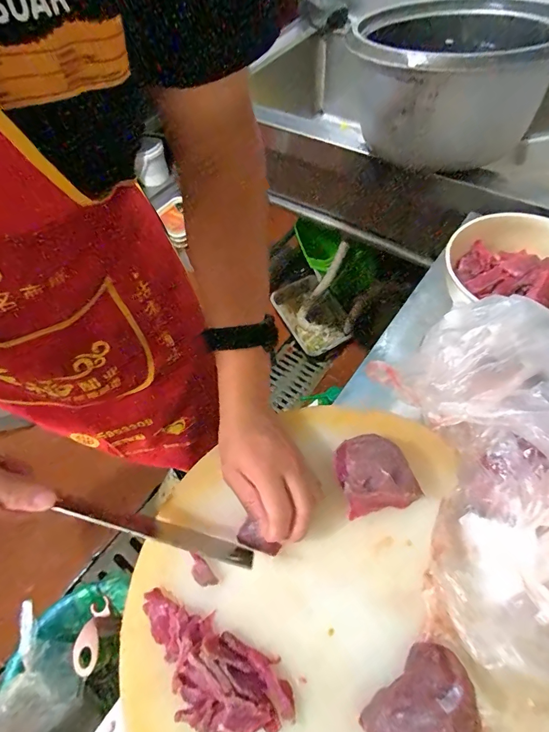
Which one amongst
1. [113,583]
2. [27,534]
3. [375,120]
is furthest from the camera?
[27,534]

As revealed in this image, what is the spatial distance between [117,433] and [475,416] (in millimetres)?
481

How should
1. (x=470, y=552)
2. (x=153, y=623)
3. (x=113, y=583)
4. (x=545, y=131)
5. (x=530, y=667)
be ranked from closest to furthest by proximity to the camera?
(x=530, y=667) → (x=470, y=552) → (x=153, y=623) → (x=113, y=583) → (x=545, y=131)

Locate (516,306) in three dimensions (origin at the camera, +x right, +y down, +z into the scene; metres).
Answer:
(0.198, -0.049, 0.310)

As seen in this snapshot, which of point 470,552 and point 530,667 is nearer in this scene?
point 530,667

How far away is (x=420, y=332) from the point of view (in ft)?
1.61

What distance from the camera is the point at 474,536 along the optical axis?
274mm

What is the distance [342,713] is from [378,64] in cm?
73.0

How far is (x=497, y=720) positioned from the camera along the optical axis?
266 millimetres

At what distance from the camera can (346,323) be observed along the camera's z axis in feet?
4.48

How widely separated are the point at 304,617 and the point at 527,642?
0.16 meters

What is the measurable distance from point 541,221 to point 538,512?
15.23 inches

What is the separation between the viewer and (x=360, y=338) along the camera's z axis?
1341 mm

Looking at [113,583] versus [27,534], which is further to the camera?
[27,534]

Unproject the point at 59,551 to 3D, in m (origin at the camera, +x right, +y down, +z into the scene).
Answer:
(-0.698, 0.602, 1.234)

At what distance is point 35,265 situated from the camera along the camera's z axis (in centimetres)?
32.7

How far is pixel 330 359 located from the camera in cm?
137.3

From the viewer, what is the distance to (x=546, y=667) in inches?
8.90

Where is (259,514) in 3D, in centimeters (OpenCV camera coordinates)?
(-1.3, 12.5, 31.9)

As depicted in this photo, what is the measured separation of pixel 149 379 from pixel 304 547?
300 mm

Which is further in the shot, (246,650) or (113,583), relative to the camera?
(113,583)

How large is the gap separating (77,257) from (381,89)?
50.9 cm

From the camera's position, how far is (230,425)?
1.152 ft
